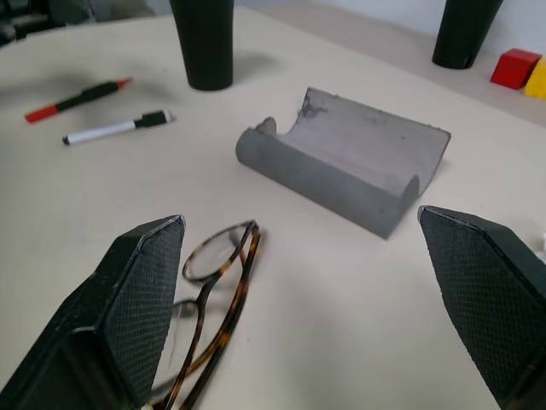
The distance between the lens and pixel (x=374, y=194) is 23.8 cm.
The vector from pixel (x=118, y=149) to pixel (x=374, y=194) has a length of 24.7 cm.
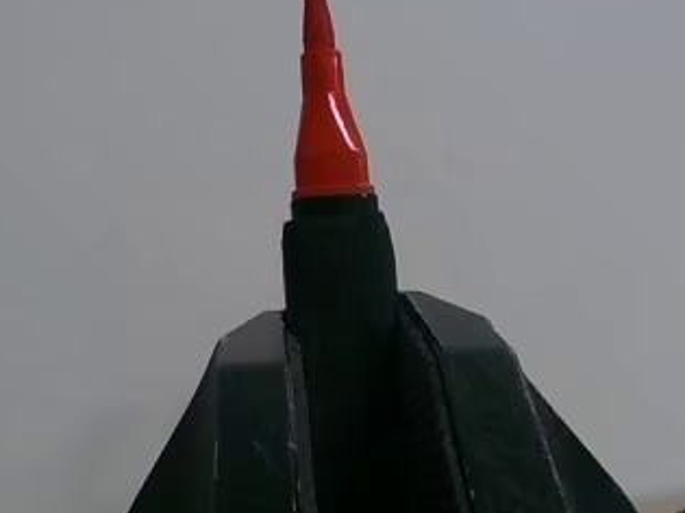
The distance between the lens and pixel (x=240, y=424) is 7.0 cm.
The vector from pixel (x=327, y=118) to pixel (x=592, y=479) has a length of 4.9 cm.
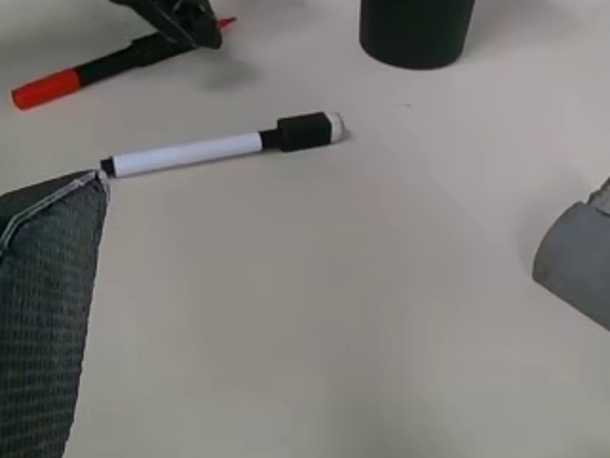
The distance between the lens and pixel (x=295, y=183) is 31.7 cm.
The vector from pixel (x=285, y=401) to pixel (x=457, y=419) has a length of 5.2 cm.
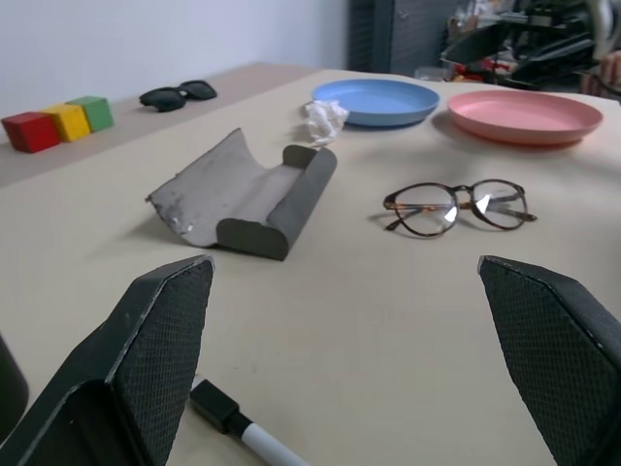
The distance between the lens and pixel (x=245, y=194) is 37.0 cm.
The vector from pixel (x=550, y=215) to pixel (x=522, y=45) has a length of 14.8 cm.
